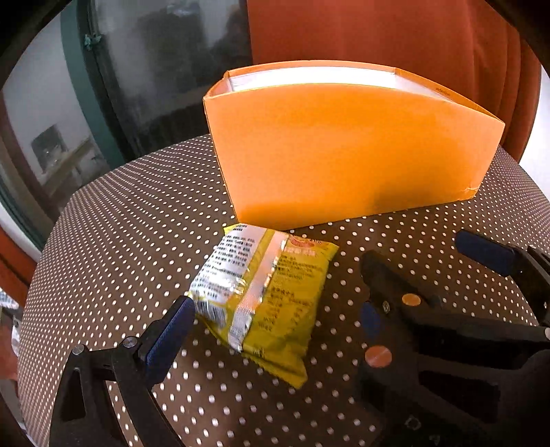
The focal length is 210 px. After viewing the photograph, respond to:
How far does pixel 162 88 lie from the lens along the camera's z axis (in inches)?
15.04

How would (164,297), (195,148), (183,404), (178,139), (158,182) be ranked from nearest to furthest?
(183,404), (164,297), (158,182), (195,148), (178,139)

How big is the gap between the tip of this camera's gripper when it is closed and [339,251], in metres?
0.052

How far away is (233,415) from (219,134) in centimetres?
15.4

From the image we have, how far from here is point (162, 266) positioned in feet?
0.491

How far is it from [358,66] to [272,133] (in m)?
0.281

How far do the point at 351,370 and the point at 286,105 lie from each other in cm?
14.6

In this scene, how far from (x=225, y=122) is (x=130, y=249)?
14.9cm

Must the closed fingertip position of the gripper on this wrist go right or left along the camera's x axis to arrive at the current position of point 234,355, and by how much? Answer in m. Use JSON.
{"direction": "left", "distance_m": 0.024}

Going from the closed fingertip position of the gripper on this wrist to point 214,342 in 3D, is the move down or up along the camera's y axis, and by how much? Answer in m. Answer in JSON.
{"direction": "down", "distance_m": 0.027}

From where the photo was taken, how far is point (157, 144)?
50.3cm

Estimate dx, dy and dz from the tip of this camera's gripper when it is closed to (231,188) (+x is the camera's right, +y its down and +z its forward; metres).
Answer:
(-0.031, -0.067, 0.007)

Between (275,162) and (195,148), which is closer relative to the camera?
(275,162)

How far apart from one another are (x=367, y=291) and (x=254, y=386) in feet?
0.286

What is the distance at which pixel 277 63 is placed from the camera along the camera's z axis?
0.757 feet

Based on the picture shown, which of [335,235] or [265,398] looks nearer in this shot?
[265,398]

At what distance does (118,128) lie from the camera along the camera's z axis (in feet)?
1.274

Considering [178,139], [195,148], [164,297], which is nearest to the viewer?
[164,297]

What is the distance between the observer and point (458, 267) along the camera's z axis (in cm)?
12.0

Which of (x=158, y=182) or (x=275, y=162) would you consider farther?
(x=158, y=182)

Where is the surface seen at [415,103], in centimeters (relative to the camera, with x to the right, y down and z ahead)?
(9.0, -8.7, 9.6)

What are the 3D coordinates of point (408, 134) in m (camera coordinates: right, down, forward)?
(0.091, -0.071, 0.114)

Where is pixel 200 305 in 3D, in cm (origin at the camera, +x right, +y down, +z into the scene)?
(-4.3, 3.9, 11.0)

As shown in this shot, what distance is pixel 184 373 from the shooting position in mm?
98

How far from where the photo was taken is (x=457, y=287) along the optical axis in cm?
11.0

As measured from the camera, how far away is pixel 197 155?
0.854 ft

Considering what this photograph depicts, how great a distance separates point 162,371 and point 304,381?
0.071 metres
